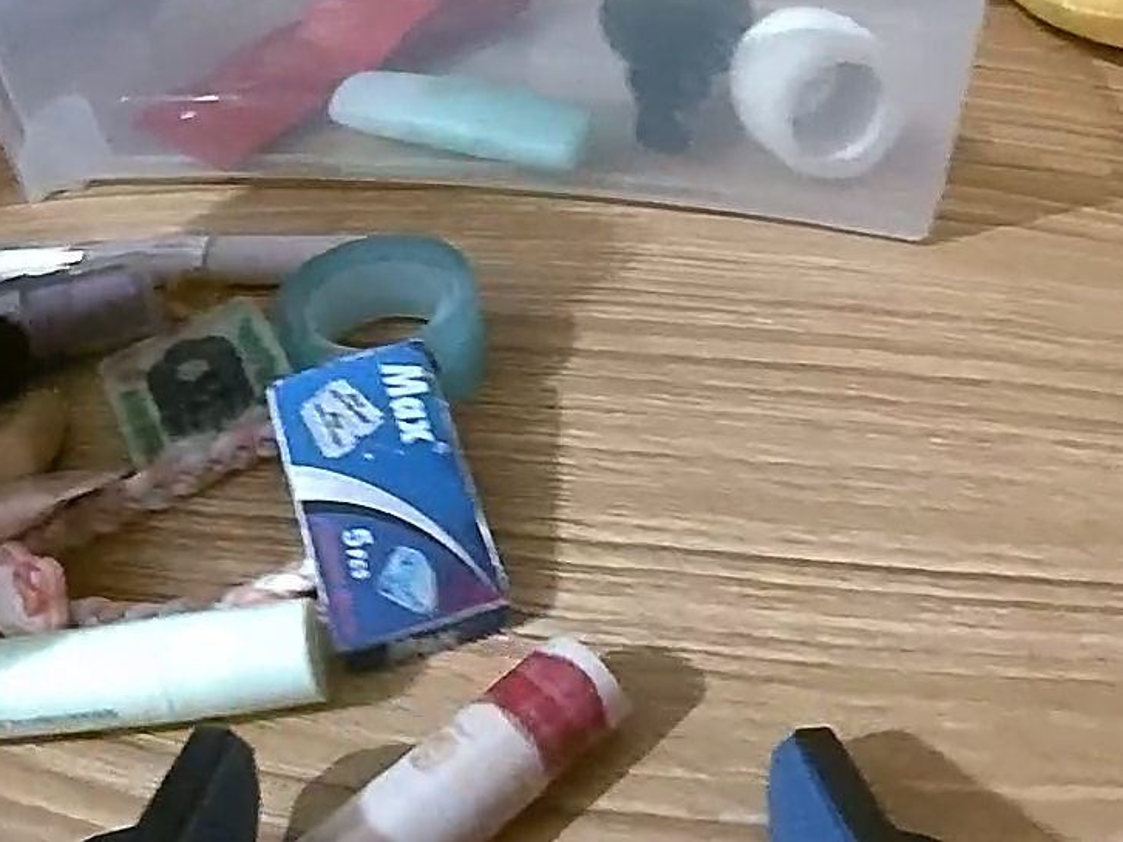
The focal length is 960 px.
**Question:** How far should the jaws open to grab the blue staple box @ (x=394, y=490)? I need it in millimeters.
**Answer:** 27

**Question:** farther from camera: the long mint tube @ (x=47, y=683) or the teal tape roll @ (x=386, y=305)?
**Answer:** teal tape roll

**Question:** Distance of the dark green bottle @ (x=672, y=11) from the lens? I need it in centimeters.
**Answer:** 17.1

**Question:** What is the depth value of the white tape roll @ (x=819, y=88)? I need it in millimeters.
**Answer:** 175

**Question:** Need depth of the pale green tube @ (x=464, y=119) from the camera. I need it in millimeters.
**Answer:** 207

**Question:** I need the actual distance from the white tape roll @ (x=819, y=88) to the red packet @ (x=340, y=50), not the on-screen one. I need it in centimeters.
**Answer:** 10.6

